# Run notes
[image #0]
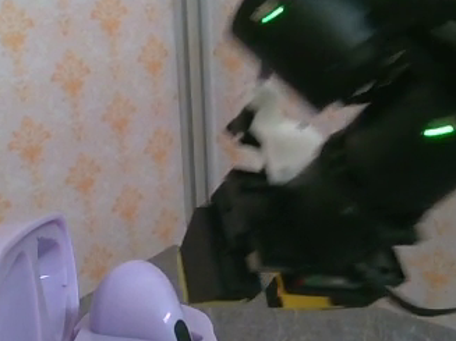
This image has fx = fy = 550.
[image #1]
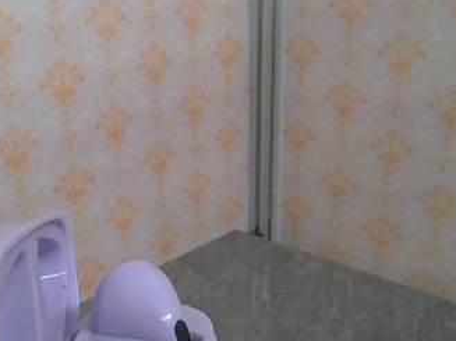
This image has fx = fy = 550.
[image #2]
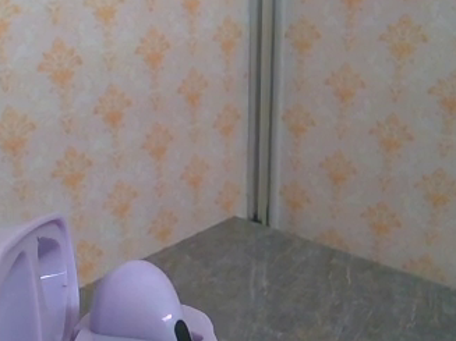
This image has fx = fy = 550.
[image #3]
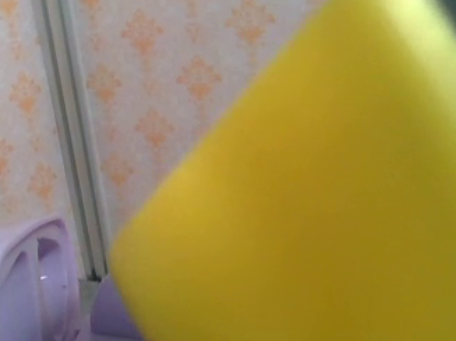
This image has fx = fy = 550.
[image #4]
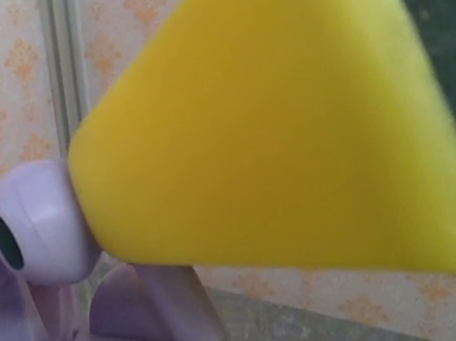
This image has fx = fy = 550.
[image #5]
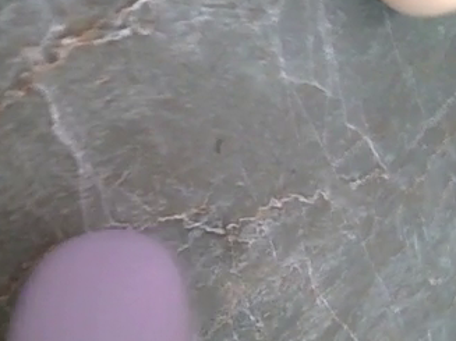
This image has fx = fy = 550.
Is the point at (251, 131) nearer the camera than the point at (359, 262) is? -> yep
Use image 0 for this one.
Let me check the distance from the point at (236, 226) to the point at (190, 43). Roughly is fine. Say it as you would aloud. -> fifty-two centimetres
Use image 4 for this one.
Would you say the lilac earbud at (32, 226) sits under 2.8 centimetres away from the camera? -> nope
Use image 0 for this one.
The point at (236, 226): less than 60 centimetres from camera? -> yep
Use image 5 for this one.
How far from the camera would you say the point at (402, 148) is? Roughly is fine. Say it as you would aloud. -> sixteen centimetres
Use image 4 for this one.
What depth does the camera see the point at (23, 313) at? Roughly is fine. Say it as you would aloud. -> six centimetres
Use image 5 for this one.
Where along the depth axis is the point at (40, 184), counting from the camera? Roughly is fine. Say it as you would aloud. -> eight centimetres
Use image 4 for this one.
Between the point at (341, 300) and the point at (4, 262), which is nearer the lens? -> the point at (4, 262)
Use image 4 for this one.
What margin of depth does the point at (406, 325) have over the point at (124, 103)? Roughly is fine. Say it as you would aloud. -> sixty-two centimetres
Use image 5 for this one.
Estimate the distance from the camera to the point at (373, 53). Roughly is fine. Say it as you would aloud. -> fourteen centimetres
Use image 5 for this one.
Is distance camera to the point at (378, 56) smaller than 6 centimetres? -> nope
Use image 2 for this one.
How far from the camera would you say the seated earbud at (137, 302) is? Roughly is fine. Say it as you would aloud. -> seven centimetres
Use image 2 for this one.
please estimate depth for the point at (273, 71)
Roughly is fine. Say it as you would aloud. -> eighty-five centimetres
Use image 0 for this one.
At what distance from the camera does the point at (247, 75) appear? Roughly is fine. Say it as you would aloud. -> seventy-six centimetres
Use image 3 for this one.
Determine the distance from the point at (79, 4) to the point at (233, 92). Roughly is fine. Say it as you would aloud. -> twenty-four centimetres
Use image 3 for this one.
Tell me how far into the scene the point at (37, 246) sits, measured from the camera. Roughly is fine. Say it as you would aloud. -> seven centimetres
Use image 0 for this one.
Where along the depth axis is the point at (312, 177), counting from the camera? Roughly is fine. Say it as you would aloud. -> twenty-eight centimetres
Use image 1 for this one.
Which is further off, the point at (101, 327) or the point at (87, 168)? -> the point at (87, 168)
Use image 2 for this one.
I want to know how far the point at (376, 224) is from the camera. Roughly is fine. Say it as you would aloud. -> eighty-three centimetres
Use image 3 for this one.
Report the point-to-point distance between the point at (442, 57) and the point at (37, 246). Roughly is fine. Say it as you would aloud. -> five centimetres
